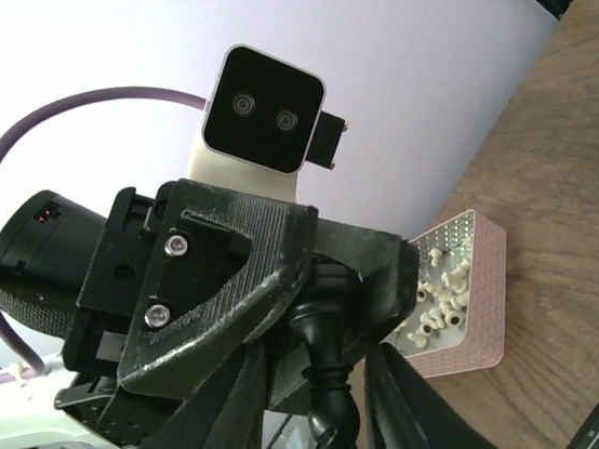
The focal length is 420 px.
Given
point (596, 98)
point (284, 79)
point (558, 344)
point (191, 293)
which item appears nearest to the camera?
point (191, 293)

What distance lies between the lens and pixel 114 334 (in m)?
0.14

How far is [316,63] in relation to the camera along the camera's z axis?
0.65m

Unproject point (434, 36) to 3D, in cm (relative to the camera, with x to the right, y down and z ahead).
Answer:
(21.7, -30.3, 66.5)

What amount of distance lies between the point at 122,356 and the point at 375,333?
76 millimetres

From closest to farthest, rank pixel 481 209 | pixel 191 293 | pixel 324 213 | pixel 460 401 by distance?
1. pixel 191 293
2. pixel 460 401
3. pixel 481 209
4. pixel 324 213

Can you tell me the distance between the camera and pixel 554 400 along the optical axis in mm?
342

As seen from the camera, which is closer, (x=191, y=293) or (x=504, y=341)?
(x=191, y=293)

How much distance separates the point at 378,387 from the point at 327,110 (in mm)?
625

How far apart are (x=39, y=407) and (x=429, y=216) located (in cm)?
60.6

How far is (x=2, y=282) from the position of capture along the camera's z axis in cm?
19.1

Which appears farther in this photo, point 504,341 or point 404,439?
point 504,341

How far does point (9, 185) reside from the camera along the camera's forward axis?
61.1cm

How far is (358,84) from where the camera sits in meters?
0.66

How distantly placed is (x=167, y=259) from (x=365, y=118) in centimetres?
59.5

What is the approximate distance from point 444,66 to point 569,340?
0.48 m

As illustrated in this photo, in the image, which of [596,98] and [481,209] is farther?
[481,209]

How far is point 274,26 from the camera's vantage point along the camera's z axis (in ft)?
2.06

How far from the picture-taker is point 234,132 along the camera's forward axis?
0.548ft

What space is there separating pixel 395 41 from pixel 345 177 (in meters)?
0.23

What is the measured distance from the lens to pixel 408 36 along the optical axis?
2.163 ft

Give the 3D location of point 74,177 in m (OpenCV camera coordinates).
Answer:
(-0.331, -0.069, 0.621)

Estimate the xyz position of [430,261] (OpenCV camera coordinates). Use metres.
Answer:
(0.178, 0.050, 0.569)
